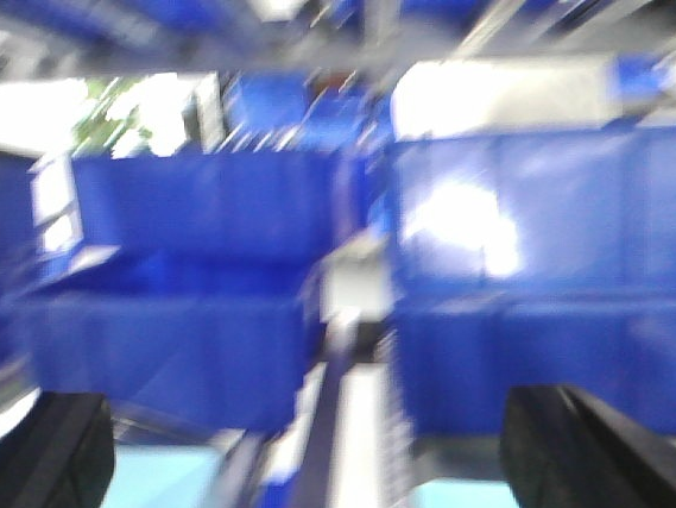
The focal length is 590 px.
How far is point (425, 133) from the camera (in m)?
0.612
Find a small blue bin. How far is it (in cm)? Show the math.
Pixel: (198, 342)
Opposite edges: (18, 327), (312, 351)
Span in pixels = sqrt((312 - 18)^2 + (351 - 327)^2) = 295 px
Physical span: about 36.0 cm
Distance from the camera = focal length * physical span / span in pixels = 590 * 36.0 / 295 = 72.0 cm
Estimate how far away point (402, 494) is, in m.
0.559
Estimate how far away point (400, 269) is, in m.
0.643
